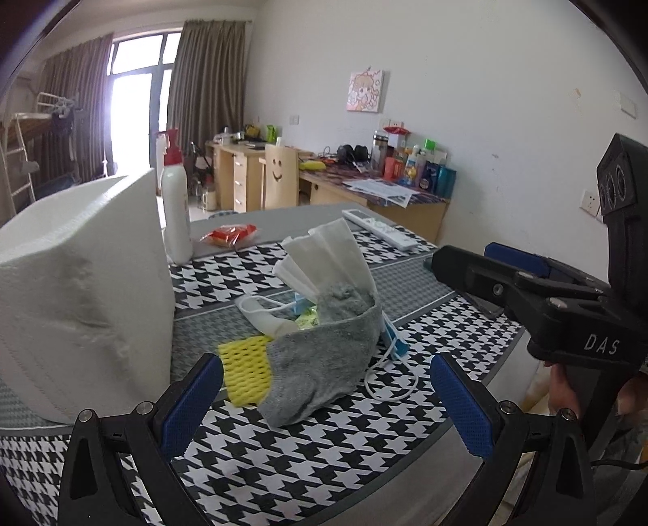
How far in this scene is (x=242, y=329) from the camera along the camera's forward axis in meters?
0.252

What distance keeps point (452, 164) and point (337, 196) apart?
0.632m

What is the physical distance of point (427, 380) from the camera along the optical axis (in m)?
0.222

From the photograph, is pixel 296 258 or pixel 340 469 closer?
pixel 340 469

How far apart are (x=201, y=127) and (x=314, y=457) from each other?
12.751ft

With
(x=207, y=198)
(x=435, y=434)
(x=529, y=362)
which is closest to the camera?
(x=435, y=434)

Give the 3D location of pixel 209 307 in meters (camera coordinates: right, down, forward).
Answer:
(-0.137, 0.030, 0.269)

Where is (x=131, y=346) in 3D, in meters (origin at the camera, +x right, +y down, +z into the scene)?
(-0.118, 0.039, 0.113)

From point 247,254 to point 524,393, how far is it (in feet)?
1.427

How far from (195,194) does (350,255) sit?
333.5 cm

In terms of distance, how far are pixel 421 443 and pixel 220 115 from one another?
13.096 ft

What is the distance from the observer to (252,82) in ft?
8.163

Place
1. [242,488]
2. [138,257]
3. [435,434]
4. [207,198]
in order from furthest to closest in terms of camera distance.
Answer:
1. [207,198]
2. [435,434]
3. [138,257]
4. [242,488]

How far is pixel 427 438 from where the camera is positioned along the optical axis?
170 mm

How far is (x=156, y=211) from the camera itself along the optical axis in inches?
7.71

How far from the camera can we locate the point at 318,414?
184mm

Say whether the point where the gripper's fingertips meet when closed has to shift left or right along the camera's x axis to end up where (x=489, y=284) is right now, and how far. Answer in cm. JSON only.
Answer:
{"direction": "right", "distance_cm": 6.9}

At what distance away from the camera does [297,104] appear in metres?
1.850

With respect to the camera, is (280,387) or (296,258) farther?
(296,258)

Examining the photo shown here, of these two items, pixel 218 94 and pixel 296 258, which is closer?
pixel 296 258

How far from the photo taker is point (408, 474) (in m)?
0.143

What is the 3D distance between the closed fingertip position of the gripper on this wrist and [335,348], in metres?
0.058

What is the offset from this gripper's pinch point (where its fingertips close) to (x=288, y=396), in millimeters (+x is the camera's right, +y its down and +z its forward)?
(-27, 49, 36)

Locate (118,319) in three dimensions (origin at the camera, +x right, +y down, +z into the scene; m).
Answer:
(-0.116, 0.021, 0.102)

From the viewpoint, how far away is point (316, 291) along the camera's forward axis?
226 mm

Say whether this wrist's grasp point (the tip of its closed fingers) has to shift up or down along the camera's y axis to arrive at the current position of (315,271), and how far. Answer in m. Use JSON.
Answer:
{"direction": "up", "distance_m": 0.044}

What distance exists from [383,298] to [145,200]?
0.974 feet
